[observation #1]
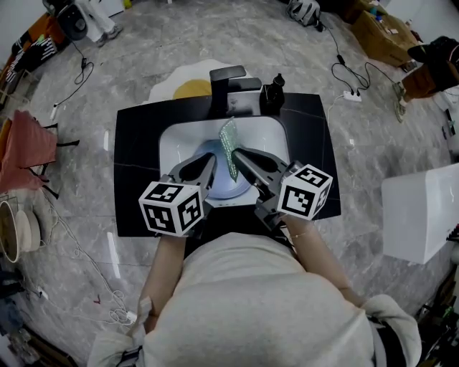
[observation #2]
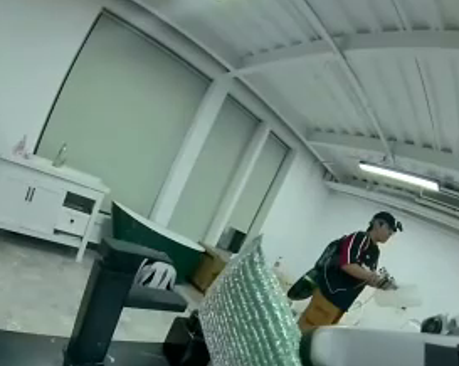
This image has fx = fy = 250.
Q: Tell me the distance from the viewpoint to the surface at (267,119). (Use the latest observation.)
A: 396 cm
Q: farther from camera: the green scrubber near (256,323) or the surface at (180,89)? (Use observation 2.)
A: The surface at (180,89)
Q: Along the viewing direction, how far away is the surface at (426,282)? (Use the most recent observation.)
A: 332 cm
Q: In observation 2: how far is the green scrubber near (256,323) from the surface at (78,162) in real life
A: 291 cm
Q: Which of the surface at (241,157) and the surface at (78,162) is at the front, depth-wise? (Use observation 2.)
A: The surface at (78,162)
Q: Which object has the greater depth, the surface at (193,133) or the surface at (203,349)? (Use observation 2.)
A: The surface at (193,133)
